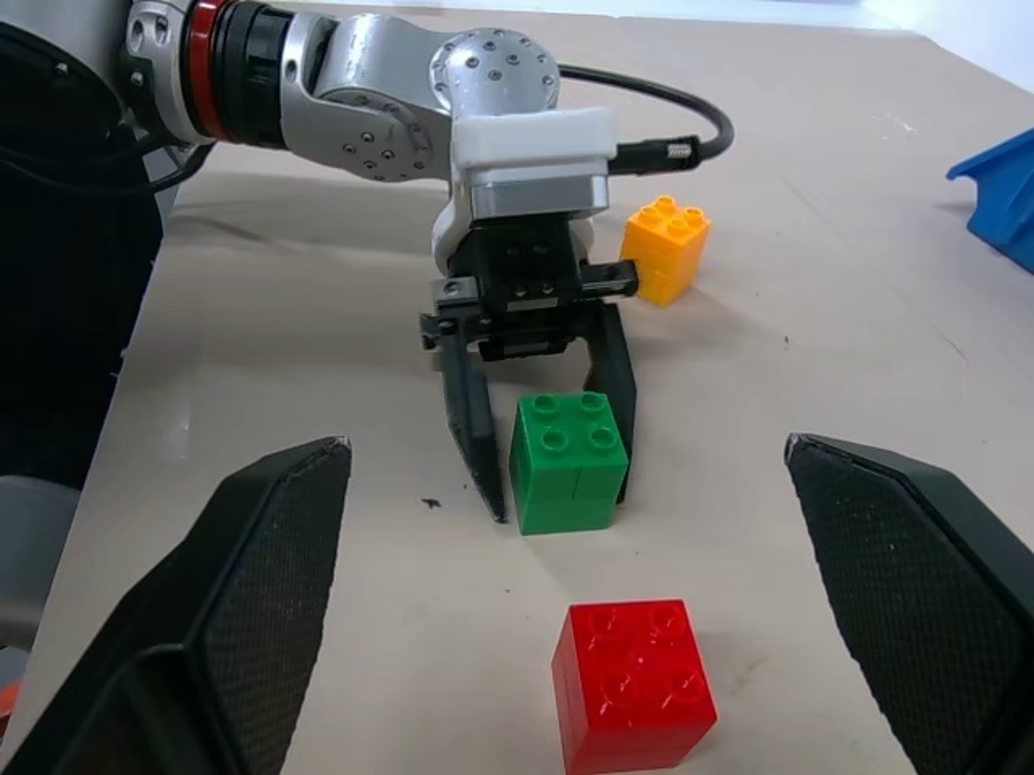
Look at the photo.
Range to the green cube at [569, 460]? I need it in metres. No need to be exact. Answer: 0.20
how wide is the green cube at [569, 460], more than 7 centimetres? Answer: No.
